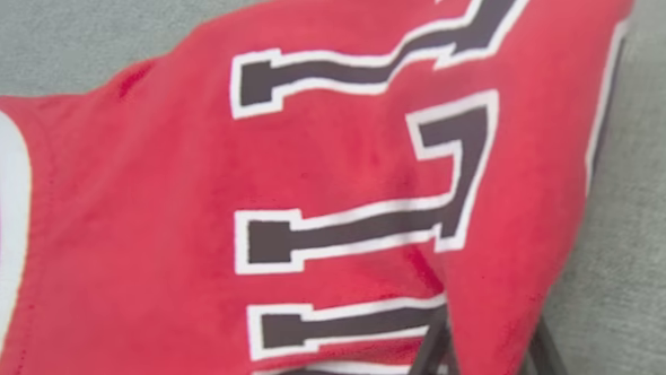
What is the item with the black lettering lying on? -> A grey fabric-like surface
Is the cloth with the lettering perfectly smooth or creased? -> It is creased, with folds running through it.
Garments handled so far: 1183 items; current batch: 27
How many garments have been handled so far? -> 1183 items
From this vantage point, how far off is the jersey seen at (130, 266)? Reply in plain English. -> From where the picture was taken, the jersey seen at (130, 266) is about 12.2 centimeters away.
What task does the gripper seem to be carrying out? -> It seems to be grasping a red garment, perhaps to move or fold it.
